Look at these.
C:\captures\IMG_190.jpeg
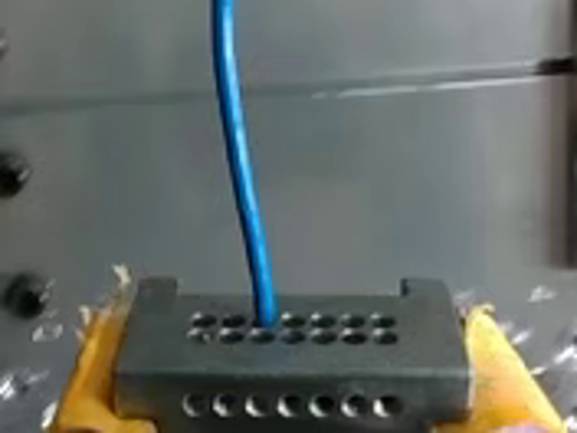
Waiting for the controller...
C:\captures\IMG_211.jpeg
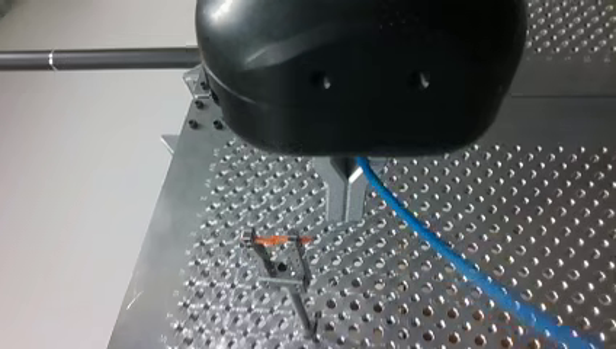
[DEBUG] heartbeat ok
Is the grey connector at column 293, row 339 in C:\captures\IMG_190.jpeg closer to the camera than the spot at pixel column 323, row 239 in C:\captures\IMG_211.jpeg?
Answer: yes
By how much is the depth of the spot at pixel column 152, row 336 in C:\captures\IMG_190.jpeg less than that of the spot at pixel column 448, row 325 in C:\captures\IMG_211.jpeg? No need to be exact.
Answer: 24 centimetres
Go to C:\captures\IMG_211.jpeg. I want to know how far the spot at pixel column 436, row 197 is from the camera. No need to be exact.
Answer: roughly 43 centimetres
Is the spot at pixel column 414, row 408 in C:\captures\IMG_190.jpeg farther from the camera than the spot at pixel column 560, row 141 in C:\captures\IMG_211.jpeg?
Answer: no
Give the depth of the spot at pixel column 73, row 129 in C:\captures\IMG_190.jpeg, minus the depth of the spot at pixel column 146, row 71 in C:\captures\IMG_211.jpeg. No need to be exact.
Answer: -41 centimetres
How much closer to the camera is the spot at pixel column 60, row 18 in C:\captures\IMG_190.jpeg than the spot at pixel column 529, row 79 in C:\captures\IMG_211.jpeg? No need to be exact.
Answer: 27 centimetres
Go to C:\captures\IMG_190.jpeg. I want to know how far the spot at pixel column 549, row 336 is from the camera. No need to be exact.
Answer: roughly 24 centimetres
